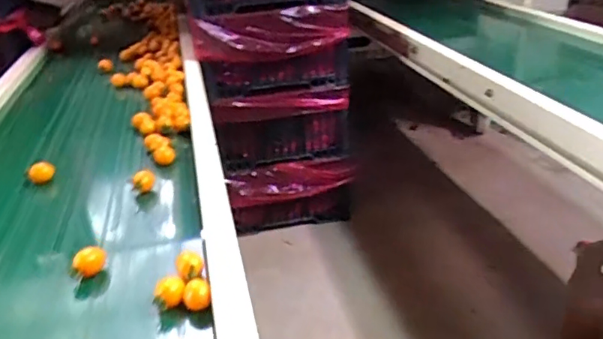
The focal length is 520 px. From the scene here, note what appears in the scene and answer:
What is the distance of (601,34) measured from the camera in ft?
4.394

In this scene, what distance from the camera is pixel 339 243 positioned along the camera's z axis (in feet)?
4.984

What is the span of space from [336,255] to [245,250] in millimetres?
258

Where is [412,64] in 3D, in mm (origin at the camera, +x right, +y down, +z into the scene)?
(309, -294, 1463)

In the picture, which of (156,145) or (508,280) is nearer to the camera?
(156,145)

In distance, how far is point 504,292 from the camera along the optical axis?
4.276 ft

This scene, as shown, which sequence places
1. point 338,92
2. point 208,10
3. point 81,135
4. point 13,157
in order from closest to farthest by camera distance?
point 13,157
point 81,135
point 208,10
point 338,92

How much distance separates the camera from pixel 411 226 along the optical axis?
154.5cm

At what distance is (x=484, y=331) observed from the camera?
1.184m

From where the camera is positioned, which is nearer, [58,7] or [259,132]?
[259,132]

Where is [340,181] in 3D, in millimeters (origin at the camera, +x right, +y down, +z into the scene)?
(113, 34, 1535)

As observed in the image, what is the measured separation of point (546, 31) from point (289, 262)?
99.5 centimetres

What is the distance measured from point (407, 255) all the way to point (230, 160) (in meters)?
0.557

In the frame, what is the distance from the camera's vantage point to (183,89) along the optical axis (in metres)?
1.132

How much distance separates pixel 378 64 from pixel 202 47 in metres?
1.157

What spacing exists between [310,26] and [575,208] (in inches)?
36.21

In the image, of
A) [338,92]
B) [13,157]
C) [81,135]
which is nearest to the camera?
[13,157]

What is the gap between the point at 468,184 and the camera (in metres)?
1.728

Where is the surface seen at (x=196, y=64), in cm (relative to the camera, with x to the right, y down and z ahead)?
(-25.3, -25.3, 126.6)

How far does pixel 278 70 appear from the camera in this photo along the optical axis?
1.339m

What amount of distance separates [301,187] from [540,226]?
70.2cm

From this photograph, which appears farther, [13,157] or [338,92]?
[338,92]

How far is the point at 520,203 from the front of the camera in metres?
1.581
